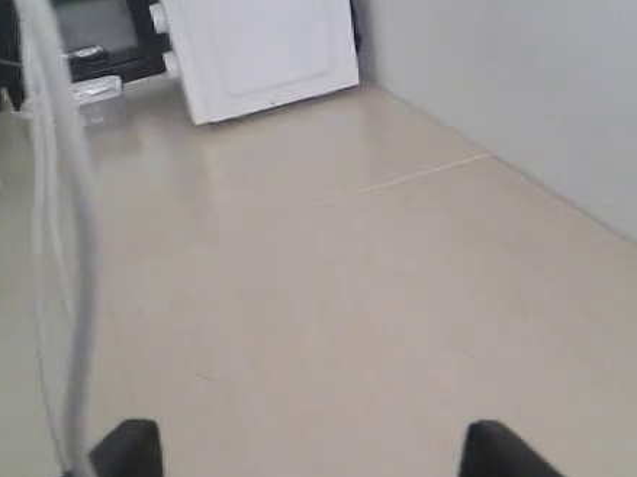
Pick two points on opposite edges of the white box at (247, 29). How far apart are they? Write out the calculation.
True span ≈ 31.3 cm
Opposite edges: (170, 40), (351, 16)
Span in pixels = sqrt((351 - 170)^2 + (40 - 16)^2) = 183 px
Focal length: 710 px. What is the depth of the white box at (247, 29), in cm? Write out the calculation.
Depth = focal length * true span / span in pixels = 710 * 31.3 / 183 = 121.4 cm
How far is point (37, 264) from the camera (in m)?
0.893
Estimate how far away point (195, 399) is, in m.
0.610
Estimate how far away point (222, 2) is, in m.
1.154
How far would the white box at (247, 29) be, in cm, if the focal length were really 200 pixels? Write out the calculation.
Depth = focal length * true span / span in pixels = 200 * 31.3 / 183 = 34.2 cm
